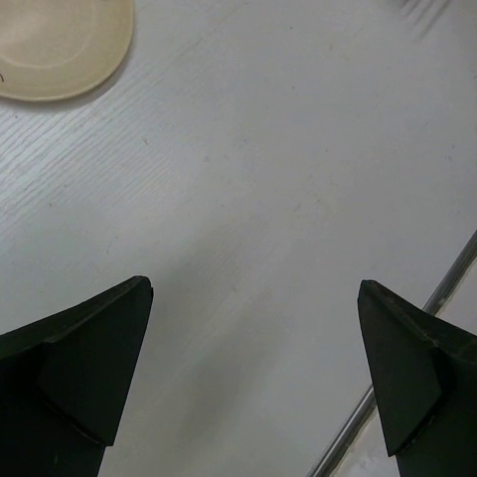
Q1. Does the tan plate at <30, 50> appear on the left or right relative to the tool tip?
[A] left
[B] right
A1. A

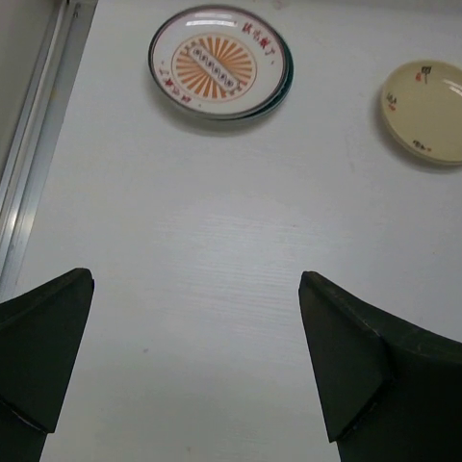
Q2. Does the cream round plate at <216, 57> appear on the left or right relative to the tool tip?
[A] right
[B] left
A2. A

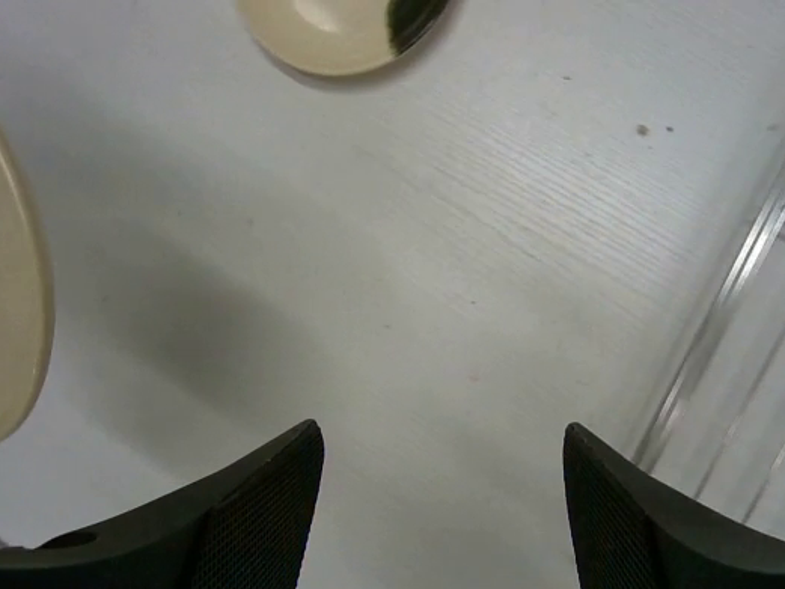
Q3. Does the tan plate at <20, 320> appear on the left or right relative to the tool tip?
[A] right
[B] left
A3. B

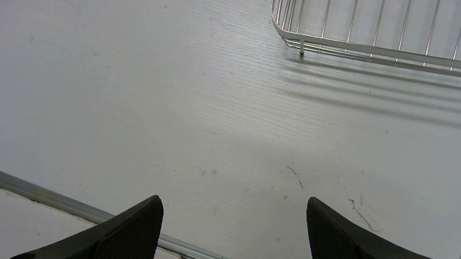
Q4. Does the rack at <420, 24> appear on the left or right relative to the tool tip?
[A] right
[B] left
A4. A

